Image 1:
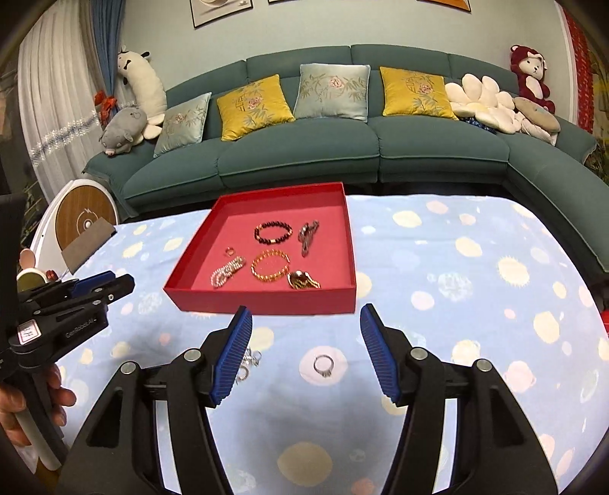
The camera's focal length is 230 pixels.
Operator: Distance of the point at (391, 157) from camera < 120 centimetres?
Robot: yes
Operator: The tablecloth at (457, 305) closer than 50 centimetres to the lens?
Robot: yes
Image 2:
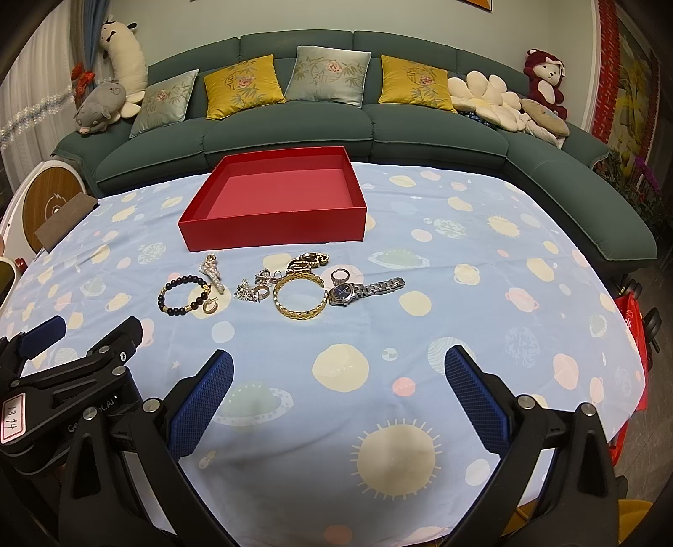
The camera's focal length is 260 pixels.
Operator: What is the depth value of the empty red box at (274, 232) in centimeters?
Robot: 30.6 centimetres
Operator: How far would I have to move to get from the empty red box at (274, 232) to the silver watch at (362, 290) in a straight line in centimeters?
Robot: 12.9 centimetres
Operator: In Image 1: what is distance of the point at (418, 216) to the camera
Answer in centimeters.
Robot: 37.6 centimetres
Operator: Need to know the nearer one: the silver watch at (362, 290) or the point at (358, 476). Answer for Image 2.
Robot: the point at (358, 476)
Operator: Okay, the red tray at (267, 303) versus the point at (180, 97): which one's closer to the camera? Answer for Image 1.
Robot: the red tray at (267, 303)
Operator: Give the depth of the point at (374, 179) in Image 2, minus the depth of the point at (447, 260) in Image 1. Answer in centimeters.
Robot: 16.9 centimetres
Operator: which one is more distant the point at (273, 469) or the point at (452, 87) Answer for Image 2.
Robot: the point at (452, 87)
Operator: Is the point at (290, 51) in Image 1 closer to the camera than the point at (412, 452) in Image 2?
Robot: no
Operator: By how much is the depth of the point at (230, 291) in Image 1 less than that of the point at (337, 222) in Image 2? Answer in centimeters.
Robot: 6.0 centimetres
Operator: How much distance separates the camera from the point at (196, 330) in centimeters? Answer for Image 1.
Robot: 26.4 centimetres
